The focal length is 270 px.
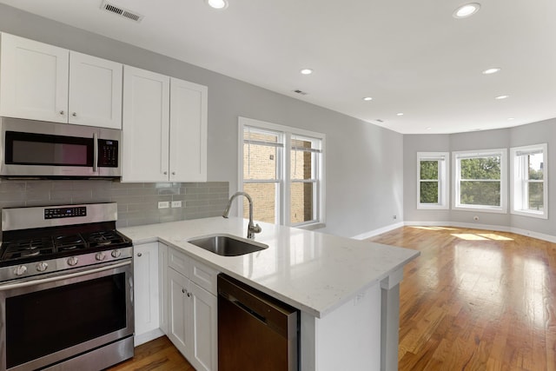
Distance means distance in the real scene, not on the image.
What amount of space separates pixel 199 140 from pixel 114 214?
1.04 metres

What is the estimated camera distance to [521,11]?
2.04 m

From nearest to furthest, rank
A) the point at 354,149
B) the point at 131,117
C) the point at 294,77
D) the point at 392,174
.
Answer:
the point at 131,117 < the point at 294,77 < the point at 354,149 < the point at 392,174

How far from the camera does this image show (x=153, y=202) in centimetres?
274

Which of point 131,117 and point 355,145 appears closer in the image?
point 131,117

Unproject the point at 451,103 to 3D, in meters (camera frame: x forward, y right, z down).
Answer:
(4.62, 3.01, -1.42)

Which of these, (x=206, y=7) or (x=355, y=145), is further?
(x=355, y=145)

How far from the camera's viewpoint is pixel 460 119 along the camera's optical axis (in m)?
5.86

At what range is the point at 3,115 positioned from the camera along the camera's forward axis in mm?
1738

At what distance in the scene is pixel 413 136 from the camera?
7.84m

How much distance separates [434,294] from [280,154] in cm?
277

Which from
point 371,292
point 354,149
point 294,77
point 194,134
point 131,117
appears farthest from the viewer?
point 354,149

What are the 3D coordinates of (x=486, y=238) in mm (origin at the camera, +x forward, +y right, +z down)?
(6223, 4861, 1238)

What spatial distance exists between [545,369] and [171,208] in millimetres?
3448

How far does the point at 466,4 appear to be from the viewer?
1966mm

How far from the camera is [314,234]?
7.36 feet

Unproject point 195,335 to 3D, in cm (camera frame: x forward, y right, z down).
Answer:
(179, -55, 101)

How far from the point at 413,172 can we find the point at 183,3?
7.54 metres

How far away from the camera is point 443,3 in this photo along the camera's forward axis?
197 centimetres

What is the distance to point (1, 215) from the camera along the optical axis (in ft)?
6.54

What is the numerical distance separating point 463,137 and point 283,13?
7.53 m

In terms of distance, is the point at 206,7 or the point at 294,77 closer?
the point at 206,7

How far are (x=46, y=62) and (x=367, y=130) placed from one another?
5582 mm
